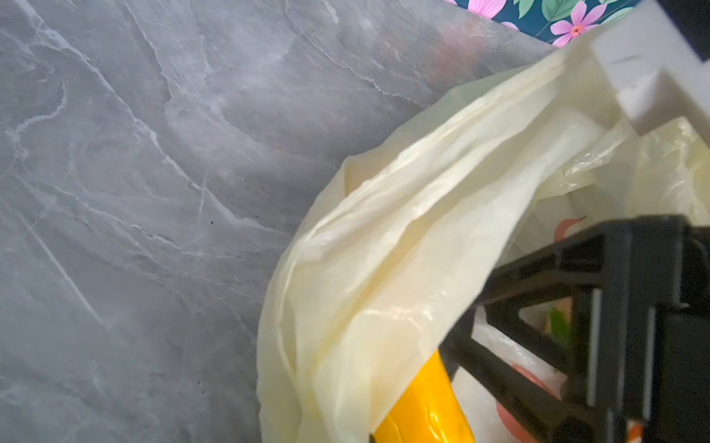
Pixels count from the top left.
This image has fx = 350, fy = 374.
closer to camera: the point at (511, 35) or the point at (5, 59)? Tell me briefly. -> The point at (5, 59) is nearer.
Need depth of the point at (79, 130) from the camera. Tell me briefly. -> The depth is 19.4 cm.
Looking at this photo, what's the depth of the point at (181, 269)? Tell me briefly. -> It's 17.7 cm away.
